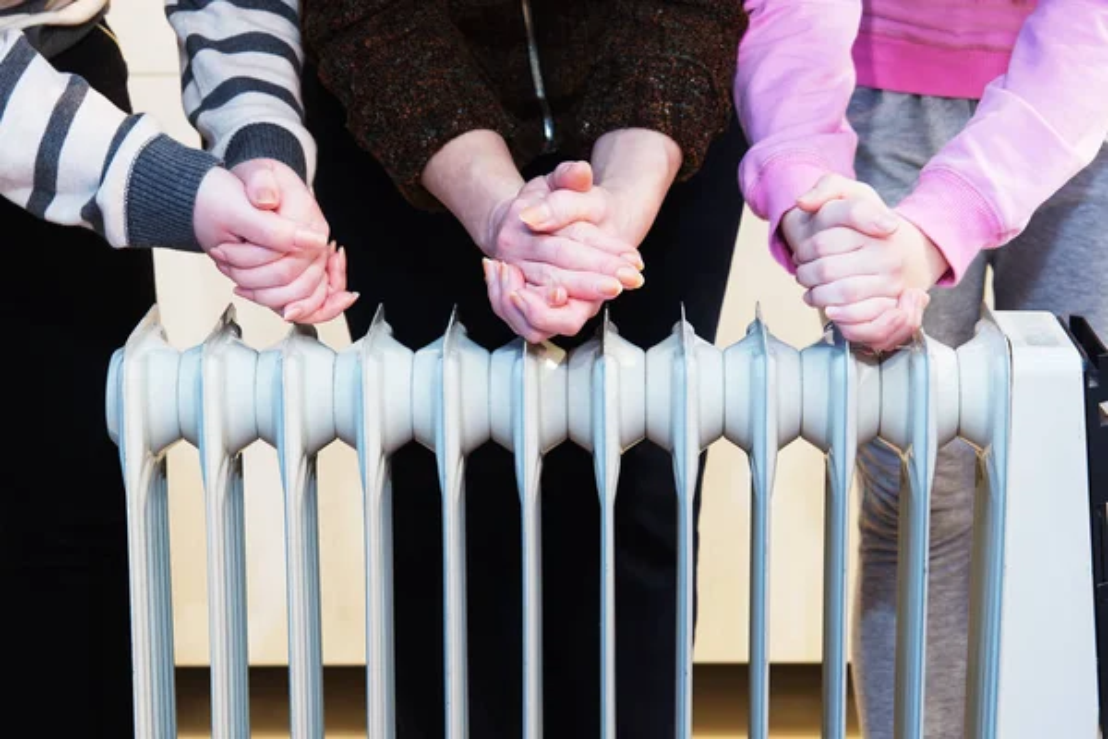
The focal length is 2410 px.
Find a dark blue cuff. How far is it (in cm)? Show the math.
Location: (165, 194)
Endpoints: (154, 244), (176, 141)
Size in pixels = √((176 − 154)² + (244 − 141)²) = 105 px
Real size ≈ 6.3 cm
Distance = focal length × real size ÷ size in pixels = 2410 × 6.3 ÷ 105 = 144.6 cm
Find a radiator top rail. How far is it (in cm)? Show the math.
Location: (558, 388)
Endpoints: (108, 388), (1001, 388)
Size in pixels = 1001 − 108 = 893 px
Real size ≈ 52.9 cm
Distance = focal length × real size ÷ size in pixels = 2410 × 52.9 ÷ 893 = 142.8 cm
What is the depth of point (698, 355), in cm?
141.8
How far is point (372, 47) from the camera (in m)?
1.488
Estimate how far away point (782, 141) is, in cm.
150.8
